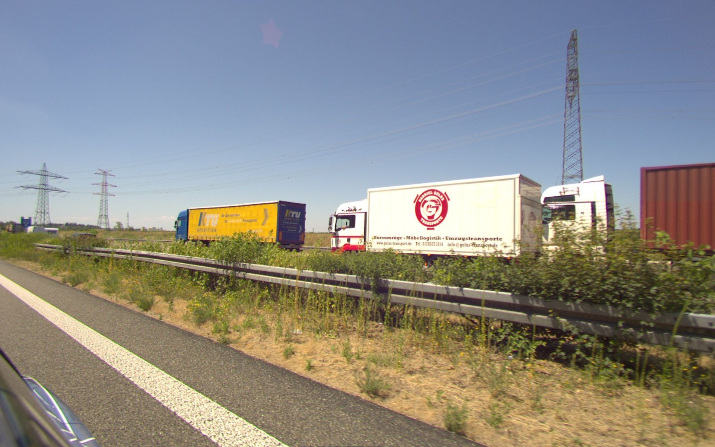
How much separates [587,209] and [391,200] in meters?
6.87

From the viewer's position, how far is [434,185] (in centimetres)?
1372

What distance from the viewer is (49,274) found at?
12.6 metres

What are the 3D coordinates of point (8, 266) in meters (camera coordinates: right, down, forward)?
(-14.28, 1.81, 15.44)

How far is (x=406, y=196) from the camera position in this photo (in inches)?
566

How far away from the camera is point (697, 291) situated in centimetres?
310

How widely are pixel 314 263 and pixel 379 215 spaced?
9.48 metres

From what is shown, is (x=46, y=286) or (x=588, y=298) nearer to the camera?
(x=588, y=298)

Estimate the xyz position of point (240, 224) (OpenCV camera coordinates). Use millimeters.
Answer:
(-8806, 200, 29235)

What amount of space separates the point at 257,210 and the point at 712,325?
26.8 metres

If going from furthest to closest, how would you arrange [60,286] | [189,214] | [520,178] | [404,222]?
1. [189,214]
2. [404,222]
3. [520,178]
4. [60,286]

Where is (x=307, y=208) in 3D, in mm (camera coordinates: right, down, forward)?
(-3052, -935, 25631)

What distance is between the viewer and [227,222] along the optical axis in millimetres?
30558

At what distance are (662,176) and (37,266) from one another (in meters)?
24.0

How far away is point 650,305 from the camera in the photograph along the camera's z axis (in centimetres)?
319

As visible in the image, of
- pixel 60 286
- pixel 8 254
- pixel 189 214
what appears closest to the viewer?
pixel 60 286

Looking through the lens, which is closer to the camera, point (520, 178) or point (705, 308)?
point (705, 308)

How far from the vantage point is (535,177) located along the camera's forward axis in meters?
11.6

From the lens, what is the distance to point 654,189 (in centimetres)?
1264

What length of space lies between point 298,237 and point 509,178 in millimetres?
15751

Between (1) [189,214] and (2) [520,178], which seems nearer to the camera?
(2) [520,178]

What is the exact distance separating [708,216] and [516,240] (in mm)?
11910

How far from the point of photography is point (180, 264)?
30.9 ft
